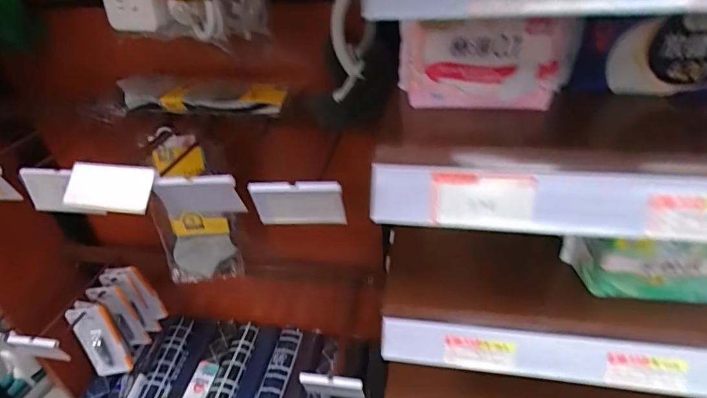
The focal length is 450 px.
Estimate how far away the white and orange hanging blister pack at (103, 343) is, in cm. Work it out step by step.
Edge pixels: (78, 300), (119, 374)
Actual size ≈ 14.3 cm
Size in pixels = √((119 − 78)² + (374 − 300)²) = 85 px
Distance from the camera = focal length × actual size / size in pixels = 450 × 14.3 / 85 = 75.7 cm
